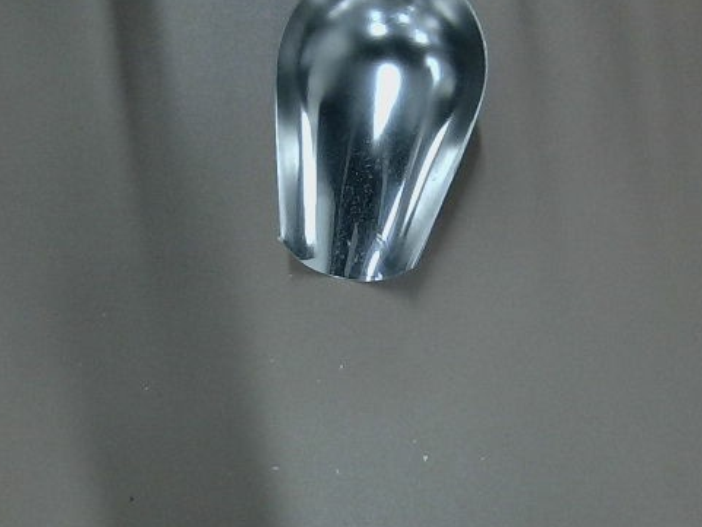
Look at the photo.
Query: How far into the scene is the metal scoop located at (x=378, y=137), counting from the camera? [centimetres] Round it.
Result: 33 centimetres.
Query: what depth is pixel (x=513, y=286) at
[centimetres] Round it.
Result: 35 centimetres.
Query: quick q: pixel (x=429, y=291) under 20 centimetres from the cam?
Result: Nope.
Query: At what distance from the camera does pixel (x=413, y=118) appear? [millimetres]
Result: 330 millimetres.
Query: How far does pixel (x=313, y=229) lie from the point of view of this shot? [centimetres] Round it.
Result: 34 centimetres.
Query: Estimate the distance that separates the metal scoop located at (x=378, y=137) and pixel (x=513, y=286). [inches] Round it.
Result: 4 inches.
